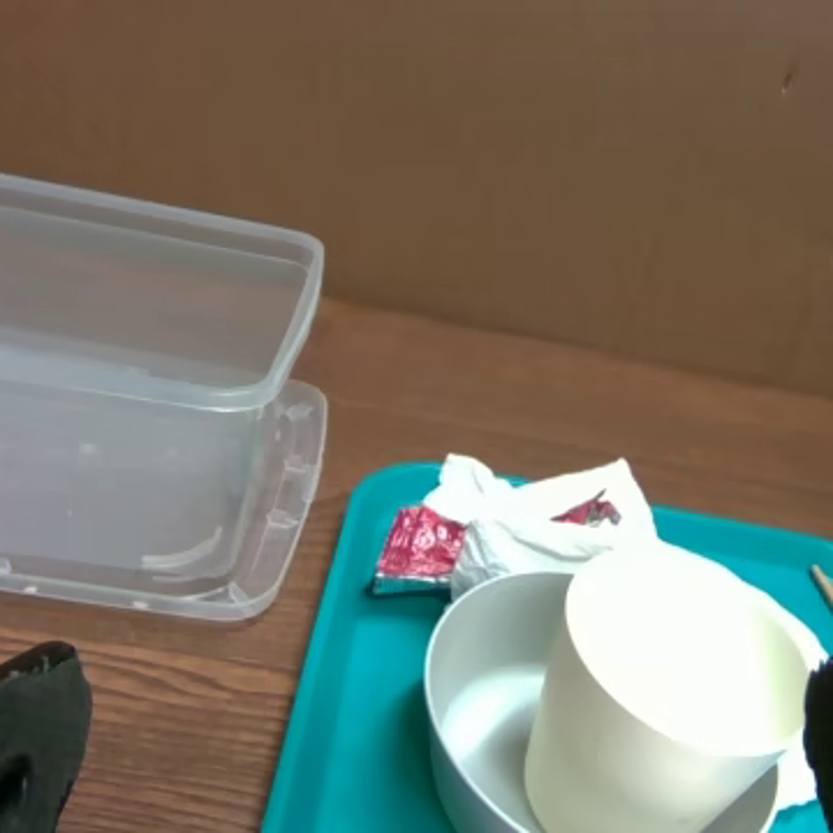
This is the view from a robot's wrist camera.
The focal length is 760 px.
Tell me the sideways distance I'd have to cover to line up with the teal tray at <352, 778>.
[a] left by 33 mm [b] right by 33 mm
[a]
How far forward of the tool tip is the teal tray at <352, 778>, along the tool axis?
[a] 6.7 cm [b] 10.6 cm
[b]
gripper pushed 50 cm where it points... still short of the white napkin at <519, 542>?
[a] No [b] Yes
[a]
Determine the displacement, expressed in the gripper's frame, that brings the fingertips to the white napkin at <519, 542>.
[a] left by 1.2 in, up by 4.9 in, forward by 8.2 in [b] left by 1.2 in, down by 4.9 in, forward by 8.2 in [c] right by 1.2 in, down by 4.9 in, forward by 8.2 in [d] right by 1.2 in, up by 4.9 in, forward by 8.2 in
[c]
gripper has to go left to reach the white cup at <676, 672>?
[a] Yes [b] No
[b]
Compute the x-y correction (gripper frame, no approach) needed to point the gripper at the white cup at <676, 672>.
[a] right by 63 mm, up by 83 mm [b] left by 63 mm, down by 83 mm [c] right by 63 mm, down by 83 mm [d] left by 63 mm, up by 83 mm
[c]
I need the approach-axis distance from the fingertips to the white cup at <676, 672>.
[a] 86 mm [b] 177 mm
[a]
